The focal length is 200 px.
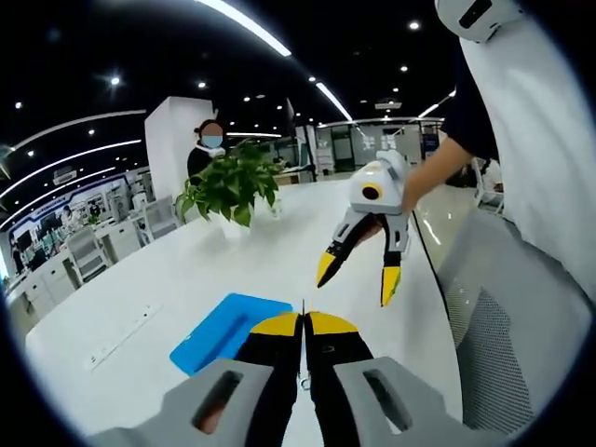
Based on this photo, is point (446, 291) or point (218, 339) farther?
point (446, 291)

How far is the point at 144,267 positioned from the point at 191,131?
3.146 metres

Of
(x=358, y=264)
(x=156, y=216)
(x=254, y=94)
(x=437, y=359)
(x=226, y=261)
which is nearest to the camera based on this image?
(x=437, y=359)

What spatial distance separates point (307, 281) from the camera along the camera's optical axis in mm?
404

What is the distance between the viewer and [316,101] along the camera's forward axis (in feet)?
14.342

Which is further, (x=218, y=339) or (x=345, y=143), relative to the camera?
(x=345, y=143)

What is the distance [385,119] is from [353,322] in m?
6.011

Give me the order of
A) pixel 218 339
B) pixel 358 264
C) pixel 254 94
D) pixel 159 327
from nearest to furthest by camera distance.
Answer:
pixel 218 339 < pixel 159 327 < pixel 358 264 < pixel 254 94

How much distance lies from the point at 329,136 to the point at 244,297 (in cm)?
582.6

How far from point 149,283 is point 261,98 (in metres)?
4.497

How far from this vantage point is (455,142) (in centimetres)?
24.5

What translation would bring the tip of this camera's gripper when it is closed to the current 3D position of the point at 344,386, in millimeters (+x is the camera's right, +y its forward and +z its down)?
(9, -73, -10)

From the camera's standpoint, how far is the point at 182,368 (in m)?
0.162

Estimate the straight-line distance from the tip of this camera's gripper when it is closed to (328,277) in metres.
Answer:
0.154

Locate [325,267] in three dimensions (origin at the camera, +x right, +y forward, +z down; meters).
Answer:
(0.032, 0.263, 0.059)

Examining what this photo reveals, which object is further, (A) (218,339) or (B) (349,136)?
(B) (349,136)

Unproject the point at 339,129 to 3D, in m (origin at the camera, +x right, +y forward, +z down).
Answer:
(1.093, 5.203, -2.754)

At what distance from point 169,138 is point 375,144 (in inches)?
203.41

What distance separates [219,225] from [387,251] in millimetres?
864

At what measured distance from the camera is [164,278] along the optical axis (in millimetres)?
470

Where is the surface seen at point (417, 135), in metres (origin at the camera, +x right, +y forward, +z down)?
(3.410, 4.643, -2.620)

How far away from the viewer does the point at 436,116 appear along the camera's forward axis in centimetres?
424.5

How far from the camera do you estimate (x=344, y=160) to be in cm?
546.2

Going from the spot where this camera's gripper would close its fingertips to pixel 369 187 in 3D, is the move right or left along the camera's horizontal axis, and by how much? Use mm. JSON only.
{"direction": "right", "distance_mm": 82}

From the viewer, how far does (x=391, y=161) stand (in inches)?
9.15

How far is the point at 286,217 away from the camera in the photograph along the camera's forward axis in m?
0.872

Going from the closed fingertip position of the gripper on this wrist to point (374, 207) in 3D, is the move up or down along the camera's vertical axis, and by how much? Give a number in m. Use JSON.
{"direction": "up", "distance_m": 0.082}
